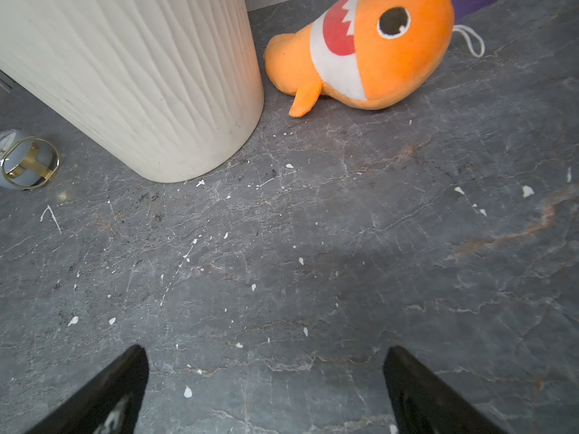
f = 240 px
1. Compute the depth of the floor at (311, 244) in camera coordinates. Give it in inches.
9 inches
